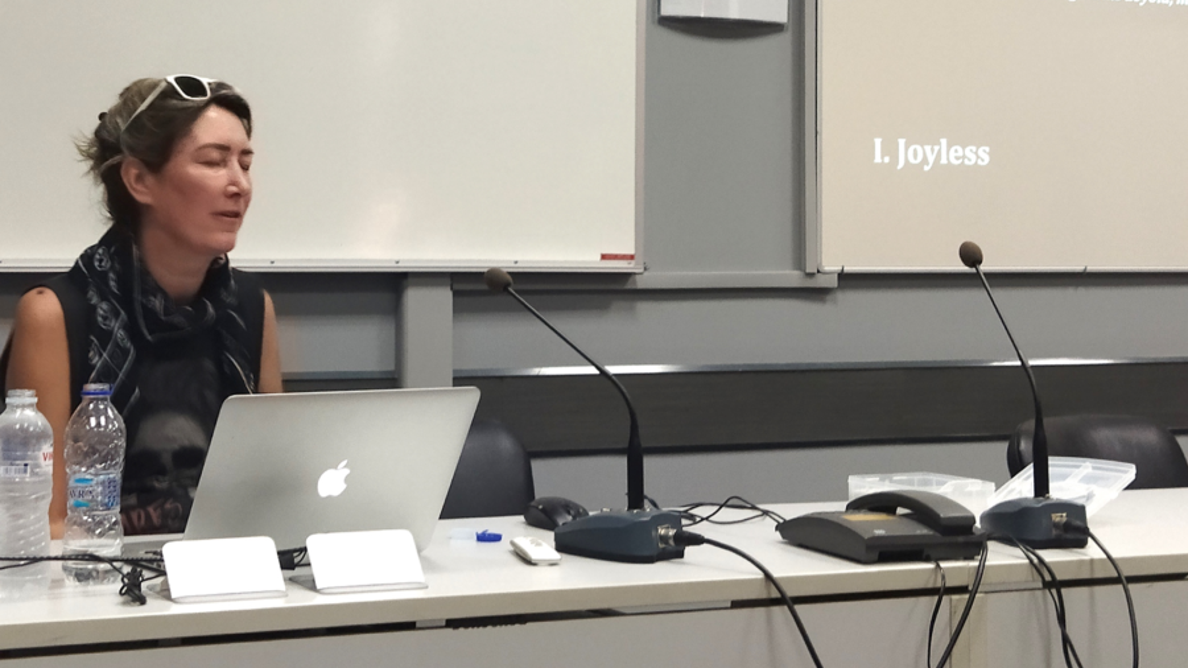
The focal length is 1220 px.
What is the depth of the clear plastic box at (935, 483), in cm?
202.1
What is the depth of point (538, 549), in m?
1.516
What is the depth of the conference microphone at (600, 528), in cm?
150.1
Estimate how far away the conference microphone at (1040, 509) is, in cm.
157.4
